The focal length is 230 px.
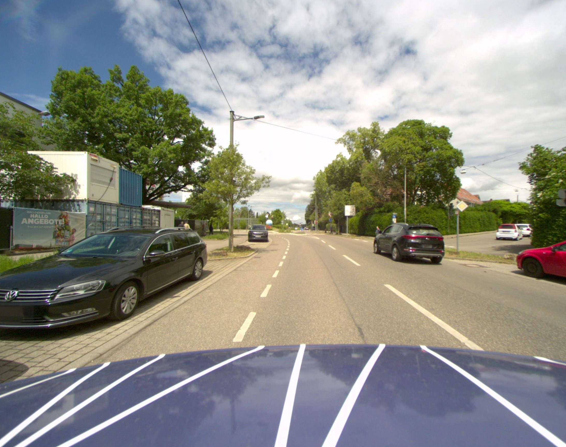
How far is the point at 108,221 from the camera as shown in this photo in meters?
16.4

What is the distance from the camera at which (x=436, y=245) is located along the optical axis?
295 inches

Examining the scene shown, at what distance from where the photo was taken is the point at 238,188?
40.9 feet

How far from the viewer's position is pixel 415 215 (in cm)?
2735

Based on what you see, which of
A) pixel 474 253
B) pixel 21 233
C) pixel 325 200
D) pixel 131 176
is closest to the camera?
pixel 21 233

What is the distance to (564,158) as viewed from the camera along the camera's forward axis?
10357mm

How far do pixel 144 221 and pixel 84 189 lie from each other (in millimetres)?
5562

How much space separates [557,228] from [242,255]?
1461 cm

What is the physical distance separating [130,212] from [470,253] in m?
23.2

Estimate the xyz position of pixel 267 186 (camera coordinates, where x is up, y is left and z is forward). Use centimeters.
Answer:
(201, 73, 1314)

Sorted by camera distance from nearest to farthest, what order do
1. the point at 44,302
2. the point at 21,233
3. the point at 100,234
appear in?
the point at 44,302, the point at 21,233, the point at 100,234

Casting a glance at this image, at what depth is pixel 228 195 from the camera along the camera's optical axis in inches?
526

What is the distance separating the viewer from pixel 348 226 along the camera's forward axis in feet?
157

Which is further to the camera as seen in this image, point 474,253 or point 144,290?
point 474,253

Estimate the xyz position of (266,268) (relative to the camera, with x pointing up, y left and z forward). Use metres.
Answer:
(-1.80, 0.61, 9.44)

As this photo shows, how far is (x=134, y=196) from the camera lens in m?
18.8

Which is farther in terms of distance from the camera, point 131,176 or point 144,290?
point 131,176

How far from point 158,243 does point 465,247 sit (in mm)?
20517

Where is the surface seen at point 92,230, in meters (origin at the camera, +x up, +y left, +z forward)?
(-0.43, 11.30, 15.20)

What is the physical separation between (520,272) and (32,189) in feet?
77.5

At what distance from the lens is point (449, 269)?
8.08 meters

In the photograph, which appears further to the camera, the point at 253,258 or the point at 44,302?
the point at 253,258

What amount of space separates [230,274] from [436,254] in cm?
717
